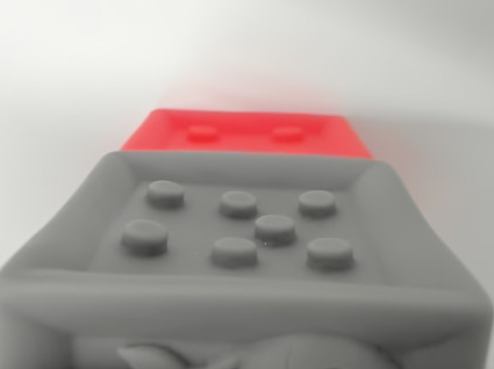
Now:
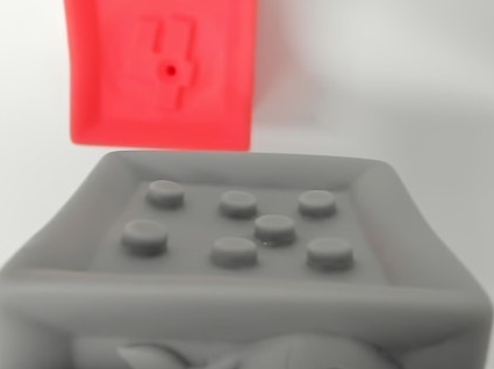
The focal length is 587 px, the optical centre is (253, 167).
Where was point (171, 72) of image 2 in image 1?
hidden
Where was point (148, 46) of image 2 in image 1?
hidden
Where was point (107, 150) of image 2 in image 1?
hidden
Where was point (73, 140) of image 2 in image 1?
out of view
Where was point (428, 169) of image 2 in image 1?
out of view
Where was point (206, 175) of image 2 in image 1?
moved
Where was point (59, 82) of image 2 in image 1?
hidden
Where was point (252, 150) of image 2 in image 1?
hidden
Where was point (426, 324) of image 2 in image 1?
on the gripper
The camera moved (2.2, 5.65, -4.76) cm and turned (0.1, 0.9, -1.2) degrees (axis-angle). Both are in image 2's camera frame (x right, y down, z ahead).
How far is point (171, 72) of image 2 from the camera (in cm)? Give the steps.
Match in image 1: hidden, so can't triangulate
Estimated depth ≈ 17.4 cm
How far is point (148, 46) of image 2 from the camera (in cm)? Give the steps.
Match in image 1: hidden, so can't triangulate
Estimated depth ≈ 17.1 cm
